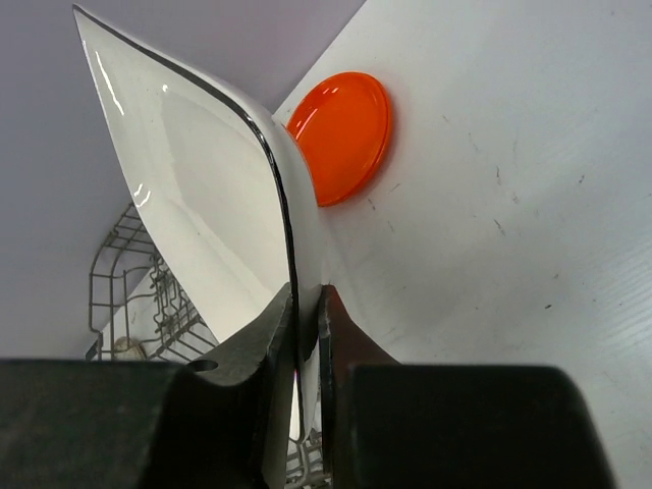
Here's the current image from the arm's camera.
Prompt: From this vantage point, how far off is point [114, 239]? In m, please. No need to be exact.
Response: 0.67 metres

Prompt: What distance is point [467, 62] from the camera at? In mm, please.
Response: 356 millimetres

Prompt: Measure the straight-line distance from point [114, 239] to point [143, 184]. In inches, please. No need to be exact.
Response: 19 inches

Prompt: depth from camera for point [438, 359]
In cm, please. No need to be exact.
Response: 32 centimetres

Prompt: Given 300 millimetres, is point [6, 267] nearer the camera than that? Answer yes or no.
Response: no

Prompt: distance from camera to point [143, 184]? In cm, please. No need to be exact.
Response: 26 centimetres

